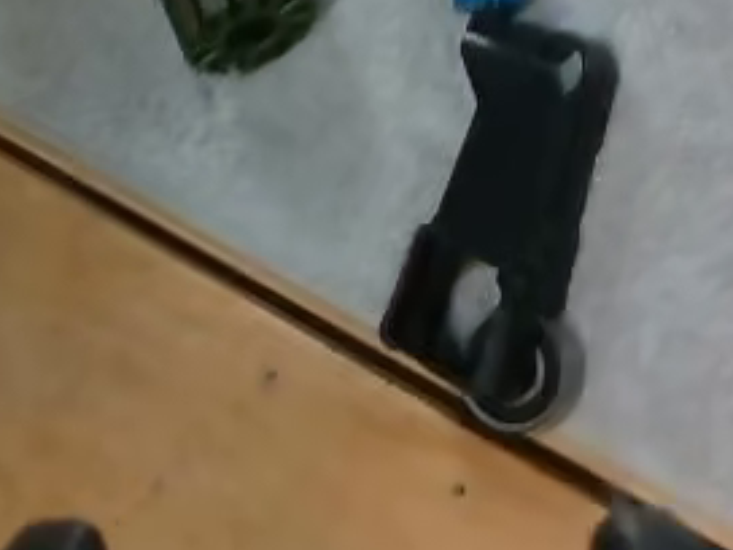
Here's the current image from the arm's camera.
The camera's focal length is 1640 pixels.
the depth at the spot at pixel (346, 438)? Use cm. Format: JSON
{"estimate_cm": 44.8}
what is distance of the black bracket located at (505, 217) to the camera
Use cm. Format: JSON
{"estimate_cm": 40.8}
Depth of the spot at pixel (543, 260) from the viewer? Use cm. Format: JSON
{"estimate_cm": 40.2}
What's the as-the-crow-flies distance from the black bracket located at (505, 217) to the spot at pixel (111, 152)? Use cm. Format: JSON
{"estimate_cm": 15.7}
what is distance of the spot at pixel (494, 33) to the camera
Use cm. Format: JSON
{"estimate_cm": 41.6}
How far is the spot at pixel (381, 311) from where the picture was taken? Use cm. Format: JSON
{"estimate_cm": 44.6}
Camera distance of the spot at pixel (373, 28)? Use cm. Format: JSON
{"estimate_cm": 45.3}
